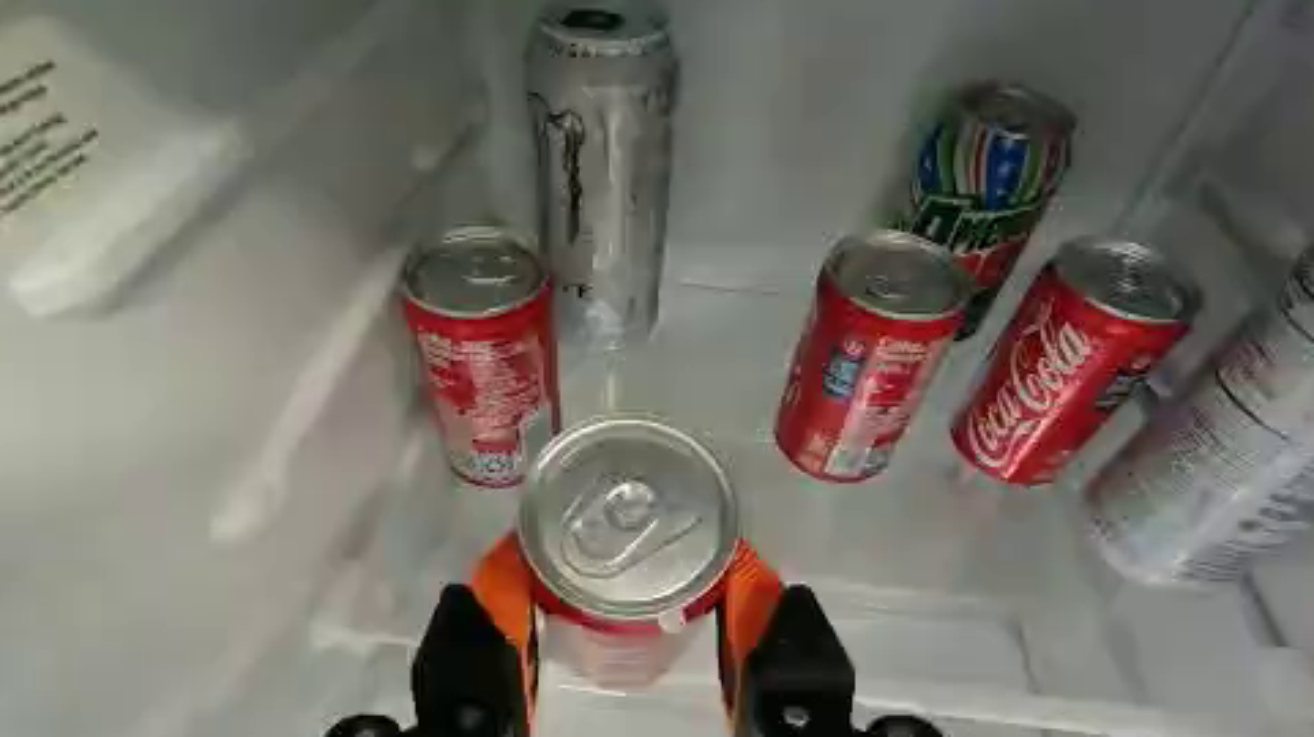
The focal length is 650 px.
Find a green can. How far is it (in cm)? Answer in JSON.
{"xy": [995, 167], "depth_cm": 29.6}
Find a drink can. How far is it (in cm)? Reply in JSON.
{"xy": [626, 519], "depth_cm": 14.5}
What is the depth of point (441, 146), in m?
0.309
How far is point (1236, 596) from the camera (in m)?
0.280
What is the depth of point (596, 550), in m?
0.143
